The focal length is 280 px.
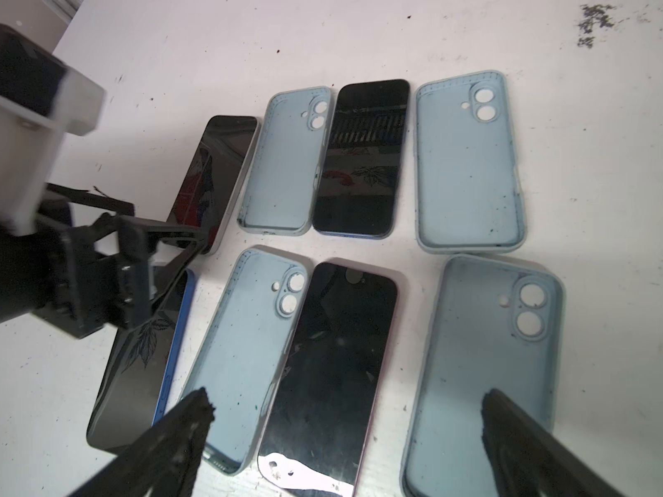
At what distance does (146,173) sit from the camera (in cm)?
34.7

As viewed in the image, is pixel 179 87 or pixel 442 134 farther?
pixel 179 87

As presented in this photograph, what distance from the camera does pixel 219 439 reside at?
21.9 centimetres

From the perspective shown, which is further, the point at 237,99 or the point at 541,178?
the point at 237,99

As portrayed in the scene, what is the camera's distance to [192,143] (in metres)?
0.34

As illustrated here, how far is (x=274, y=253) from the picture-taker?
255 millimetres

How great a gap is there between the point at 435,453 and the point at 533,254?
0.14 meters

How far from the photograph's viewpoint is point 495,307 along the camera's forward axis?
18.5 cm

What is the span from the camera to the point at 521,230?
19.2 cm

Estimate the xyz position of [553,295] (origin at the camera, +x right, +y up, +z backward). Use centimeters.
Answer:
(14.6, -2.9, -17.6)

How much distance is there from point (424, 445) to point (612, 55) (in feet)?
1.03

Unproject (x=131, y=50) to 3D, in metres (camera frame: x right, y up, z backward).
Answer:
(-0.313, 0.293, -0.454)

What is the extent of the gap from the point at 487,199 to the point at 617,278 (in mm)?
92

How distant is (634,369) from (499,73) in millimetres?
226

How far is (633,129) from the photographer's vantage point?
0.19 metres

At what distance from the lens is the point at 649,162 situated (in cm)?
18.1

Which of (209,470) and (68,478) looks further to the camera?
(68,478)
